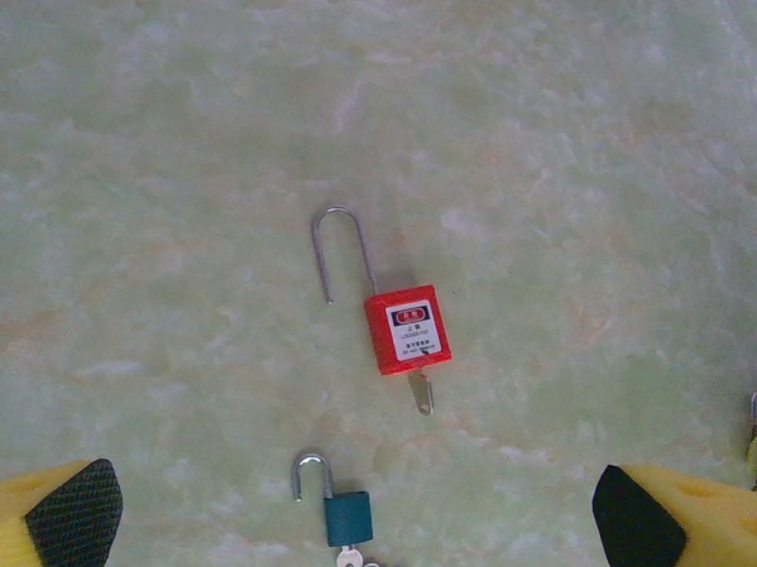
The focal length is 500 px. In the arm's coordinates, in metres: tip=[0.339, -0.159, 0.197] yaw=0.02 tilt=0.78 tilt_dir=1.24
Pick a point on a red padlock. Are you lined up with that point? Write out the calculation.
Red padlock: pixel (405, 318)
Where the gripper would land if it went straight down: (250, 425)
Error right in the image: about 0.079 m
Error up in the image: about 0.059 m
Image right, in the arm's axes = (cos(yaw), sin(yaw)) = (cos(0.02), sin(0.02)) = (1.000, 0.020)
Image up, in the arm's axes = (-sin(yaw), cos(yaw)) = (-0.020, 1.000)
Move = error right * image right + error up * image up = 0.079 * (1.000, 0.020) + 0.059 * (-0.020, 1.000) = (0.078, 0.061) m
New position = tip + move = (0.339, -0.159) + (0.078, 0.061) = (0.417, -0.098) m
Length of the move = sqrt(0.078^2 + 0.061^2) = 0.099 m
Lined up (within 0.02 m)? 0.099 >= 0.02, so no
